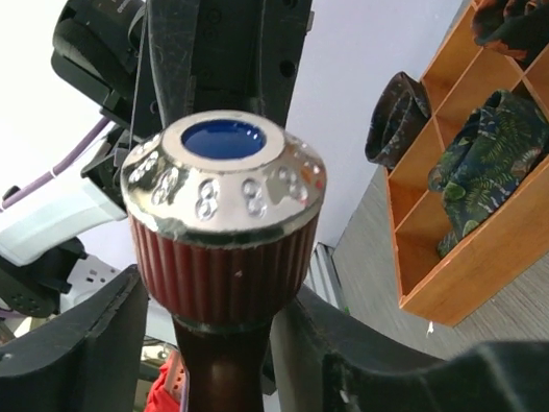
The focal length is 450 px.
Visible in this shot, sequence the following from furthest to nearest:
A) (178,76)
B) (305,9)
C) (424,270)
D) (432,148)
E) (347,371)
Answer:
(432,148)
(424,270)
(305,9)
(178,76)
(347,371)

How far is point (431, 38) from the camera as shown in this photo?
729 millimetres

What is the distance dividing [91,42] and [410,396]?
0.905 feet

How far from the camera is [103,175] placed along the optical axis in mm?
337

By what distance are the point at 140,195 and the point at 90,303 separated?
3.7cm

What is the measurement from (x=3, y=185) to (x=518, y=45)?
0.794 meters

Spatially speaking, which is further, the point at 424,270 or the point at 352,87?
the point at 352,87

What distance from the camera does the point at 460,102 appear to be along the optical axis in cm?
44.1

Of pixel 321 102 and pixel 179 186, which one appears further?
pixel 321 102

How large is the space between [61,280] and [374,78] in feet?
1.822

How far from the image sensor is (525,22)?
319 millimetres

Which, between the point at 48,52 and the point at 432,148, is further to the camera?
the point at 48,52

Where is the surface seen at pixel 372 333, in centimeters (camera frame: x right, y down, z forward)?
(1.9, 2.5, 9.1)

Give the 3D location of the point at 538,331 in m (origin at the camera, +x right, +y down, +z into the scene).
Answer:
(0.167, 0.080, 0.309)

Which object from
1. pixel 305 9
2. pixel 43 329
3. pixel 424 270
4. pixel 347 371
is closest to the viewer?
pixel 347 371

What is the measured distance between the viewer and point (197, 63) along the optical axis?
0.205 meters

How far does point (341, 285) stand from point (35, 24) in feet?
2.037

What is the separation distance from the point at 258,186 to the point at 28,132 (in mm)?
792

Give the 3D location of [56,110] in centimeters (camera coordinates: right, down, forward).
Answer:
(-36.9, -16.3, 72.7)

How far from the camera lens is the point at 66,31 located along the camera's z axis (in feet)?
0.852

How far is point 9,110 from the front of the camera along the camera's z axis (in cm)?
72.1

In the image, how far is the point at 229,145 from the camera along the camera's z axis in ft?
0.291

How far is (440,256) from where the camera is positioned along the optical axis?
17.23 inches
